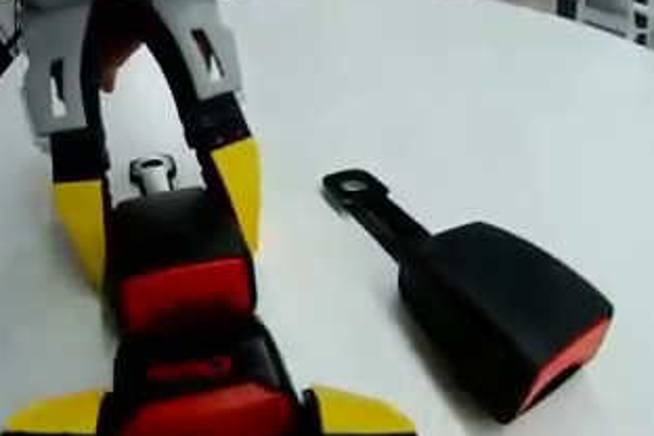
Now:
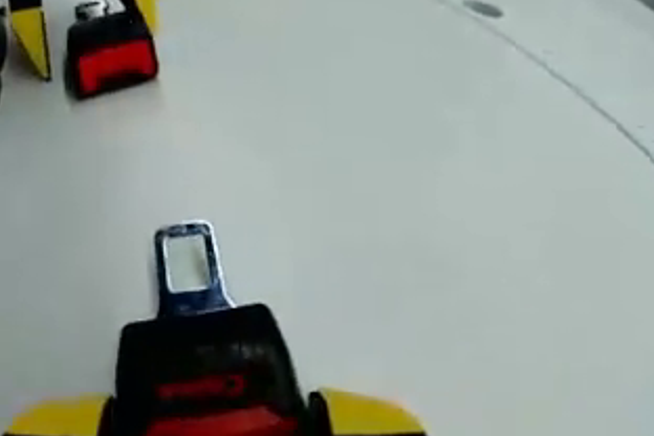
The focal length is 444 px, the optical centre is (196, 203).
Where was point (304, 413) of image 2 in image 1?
on the gripper
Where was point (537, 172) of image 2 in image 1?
out of view
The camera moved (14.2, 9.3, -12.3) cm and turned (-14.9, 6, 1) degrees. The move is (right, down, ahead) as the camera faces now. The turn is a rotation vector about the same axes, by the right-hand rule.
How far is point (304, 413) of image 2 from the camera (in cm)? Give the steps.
Match in image 1: it moves with the camera, so can't triangulate
Depth: about 10.4 cm
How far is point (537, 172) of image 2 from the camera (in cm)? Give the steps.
Match in image 1: out of view, so can't triangulate
Depth: about 17.6 cm
